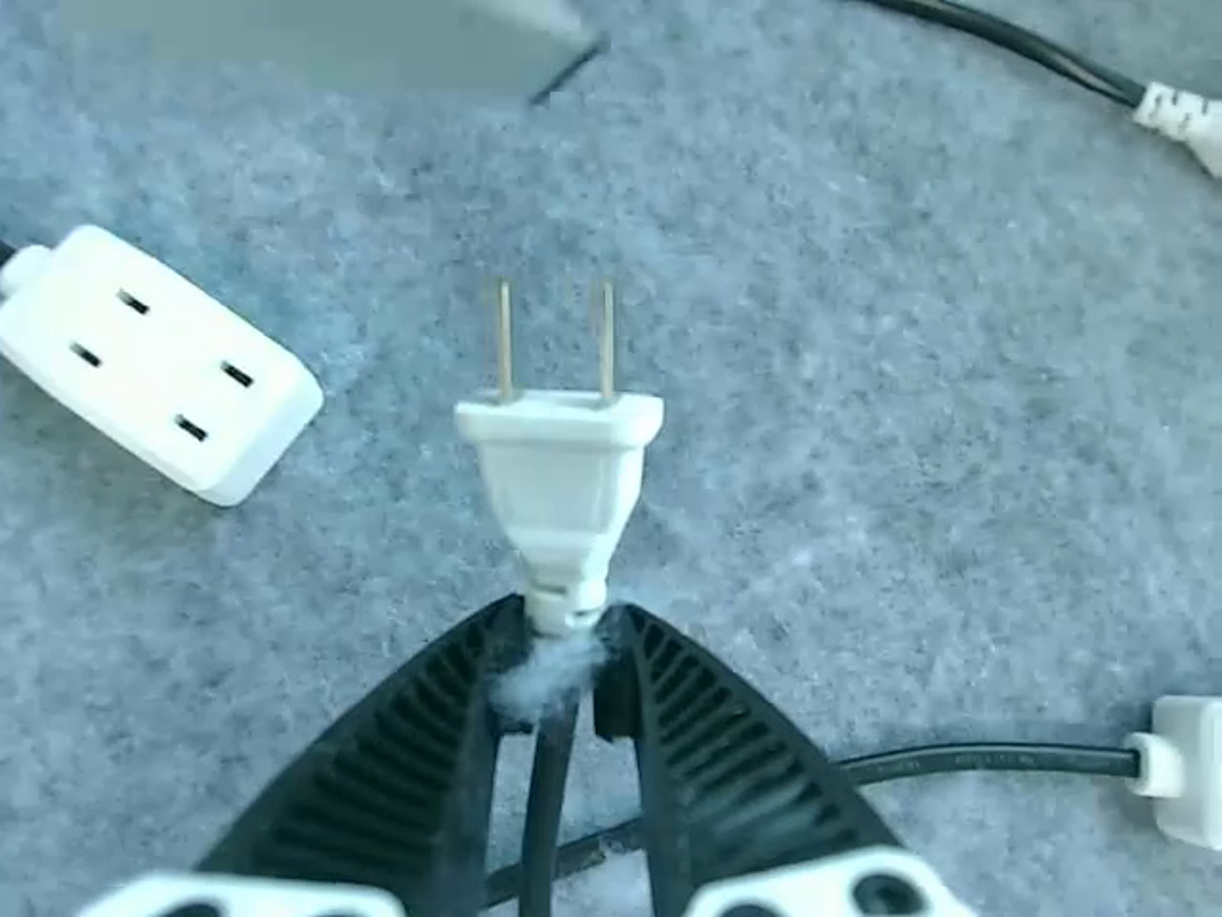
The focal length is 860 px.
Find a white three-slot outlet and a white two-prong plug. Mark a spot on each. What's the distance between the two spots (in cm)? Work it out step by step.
White three-slot outlet: at (163, 363), depth ≈ 14.9 cm
White two-prong plug: at (558, 459), depth ≈ 10.4 cm
Difference in the image plane ≈ 7.4 cm
Depth difference = 14.9 - 10.4 = 4.5 cm
Straight-line distance = √(difference in the image plane² + depth difference²) = √(7.4² + 4.5²) = 8.7 cm
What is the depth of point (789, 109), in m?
0.193
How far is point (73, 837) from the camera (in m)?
0.149
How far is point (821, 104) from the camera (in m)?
0.195
